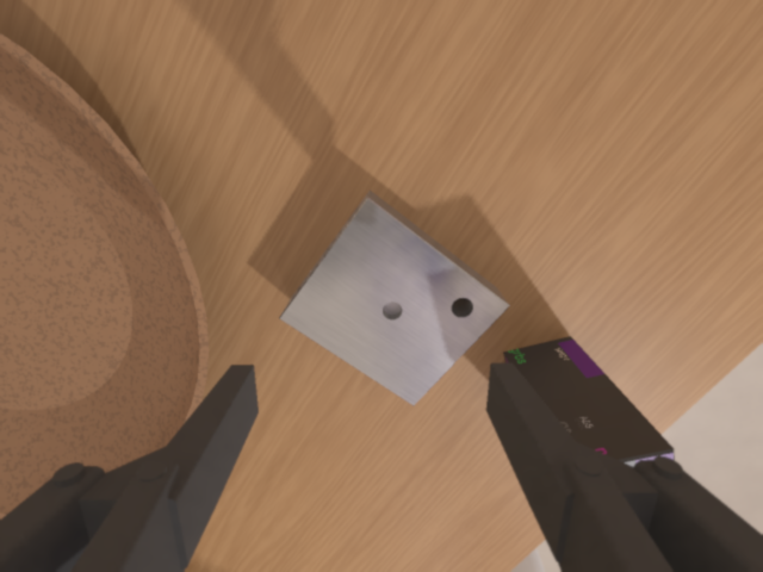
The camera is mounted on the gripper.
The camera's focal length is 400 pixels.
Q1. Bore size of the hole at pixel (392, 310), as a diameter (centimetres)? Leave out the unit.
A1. 0.8

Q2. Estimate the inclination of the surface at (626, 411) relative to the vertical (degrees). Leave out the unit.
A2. 0

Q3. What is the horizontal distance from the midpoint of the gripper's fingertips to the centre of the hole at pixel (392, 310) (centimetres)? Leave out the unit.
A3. 0.7

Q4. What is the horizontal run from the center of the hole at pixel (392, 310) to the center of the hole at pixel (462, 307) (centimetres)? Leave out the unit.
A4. 3.0

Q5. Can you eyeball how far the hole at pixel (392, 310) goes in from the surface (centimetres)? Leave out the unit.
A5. 0.5

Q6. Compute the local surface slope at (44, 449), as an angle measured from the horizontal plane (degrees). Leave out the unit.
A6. 29

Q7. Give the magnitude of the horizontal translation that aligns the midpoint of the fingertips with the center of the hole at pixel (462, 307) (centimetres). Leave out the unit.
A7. 3.6

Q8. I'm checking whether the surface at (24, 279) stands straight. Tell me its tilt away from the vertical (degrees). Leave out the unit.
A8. 90

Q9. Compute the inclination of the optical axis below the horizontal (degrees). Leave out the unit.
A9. 69

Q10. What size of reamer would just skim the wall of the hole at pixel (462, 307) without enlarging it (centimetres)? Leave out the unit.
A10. 0.9

